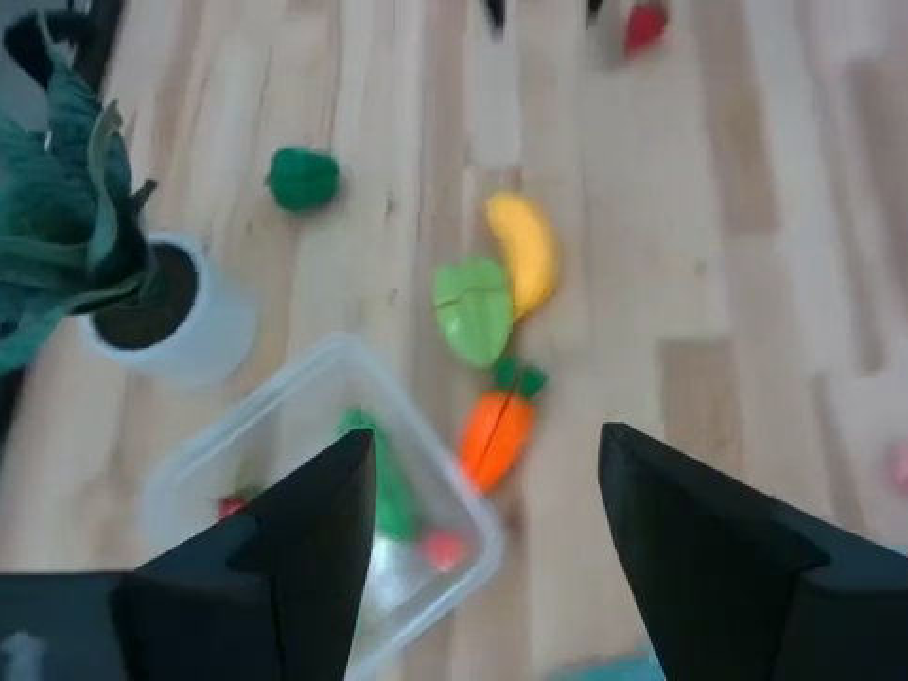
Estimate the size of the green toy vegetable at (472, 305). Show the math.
True span ≈ 7.3 cm
Endpoints: (467, 260), (481, 367)
Span in the image = √((481 - 467)² + (367 - 260)²) = 108 px
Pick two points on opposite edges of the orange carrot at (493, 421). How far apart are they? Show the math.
True span ≈ 3.8 cm
Endpoints: (472, 410), (527, 440)
Span in the image = √((527 - 472)² + (440 - 410)²) = 63 px
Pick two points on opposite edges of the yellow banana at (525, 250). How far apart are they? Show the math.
True span ≈ 3.4 cm
Endpoints: (505, 256), (554, 242)
Span in the image = √((554 - 505)² + (256 - 242)²) = 51 px
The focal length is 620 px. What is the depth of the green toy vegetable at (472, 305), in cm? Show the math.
Depth = focal length × true span / span in the image = 620 × 7.3 / 108 = 41.9 cm
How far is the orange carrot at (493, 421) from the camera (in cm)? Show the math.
Depth = focal length × true span / span in the image = 620 × 3.8 / 63 = 37.4 cm
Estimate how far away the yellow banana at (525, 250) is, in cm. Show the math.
Depth = focal length × true span / span in the image = 620 × 3.4 / 51 = 41.3 cm
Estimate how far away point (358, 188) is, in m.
0.49
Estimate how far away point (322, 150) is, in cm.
51.4
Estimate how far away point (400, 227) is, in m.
0.47
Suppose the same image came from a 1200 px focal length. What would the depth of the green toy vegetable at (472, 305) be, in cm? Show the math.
Depth = focal length × true span / span in the image = 1200 × 7.3 / 108 = 81.1 cm
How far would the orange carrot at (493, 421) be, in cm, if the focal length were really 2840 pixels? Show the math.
Depth = focal length × true span / span in the image = 2840 × 3.8 / 63 = 171.3 cm
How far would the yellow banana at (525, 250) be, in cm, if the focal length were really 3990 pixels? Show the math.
Depth = focal length × true span / span in the image = 3990 × 3.4 / 51 = 266.0 cm
